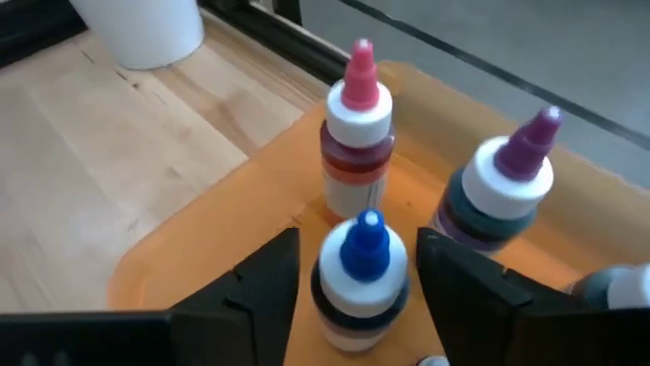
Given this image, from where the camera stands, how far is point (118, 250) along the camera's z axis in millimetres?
201

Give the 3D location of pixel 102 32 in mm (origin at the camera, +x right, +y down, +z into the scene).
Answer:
(-190, -126, 271)

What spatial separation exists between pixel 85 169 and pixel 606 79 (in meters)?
1.907

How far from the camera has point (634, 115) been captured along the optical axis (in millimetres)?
1325

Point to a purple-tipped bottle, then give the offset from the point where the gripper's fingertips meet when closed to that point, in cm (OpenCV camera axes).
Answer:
[504, 193], offset (5.0, -1.5, 0.3)

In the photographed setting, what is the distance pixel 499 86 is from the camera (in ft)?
4.688

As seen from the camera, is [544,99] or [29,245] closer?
[29,245]

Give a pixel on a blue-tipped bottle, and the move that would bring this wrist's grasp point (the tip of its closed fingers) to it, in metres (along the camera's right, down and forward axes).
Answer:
(363, 266), offset (-0.001, 0.006, -0.014)

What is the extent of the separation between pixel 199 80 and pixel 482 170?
0.254 meters

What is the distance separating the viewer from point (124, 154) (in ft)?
0.799

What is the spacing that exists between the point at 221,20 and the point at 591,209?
348 millimetres

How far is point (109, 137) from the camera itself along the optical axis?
252 millimetres

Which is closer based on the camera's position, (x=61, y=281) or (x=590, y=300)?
(x=590, y=300)

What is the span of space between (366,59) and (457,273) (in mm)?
78

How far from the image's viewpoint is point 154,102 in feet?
0.894

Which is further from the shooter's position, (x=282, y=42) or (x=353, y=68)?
(x=282, y=42)

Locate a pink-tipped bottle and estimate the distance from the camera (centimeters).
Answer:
(358,132), 13.1 centimeters

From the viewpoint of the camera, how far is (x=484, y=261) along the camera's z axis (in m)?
0.077

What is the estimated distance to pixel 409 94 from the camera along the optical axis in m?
0.203

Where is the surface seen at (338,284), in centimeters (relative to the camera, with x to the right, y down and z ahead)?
(0.3, 3.1, 10.0)
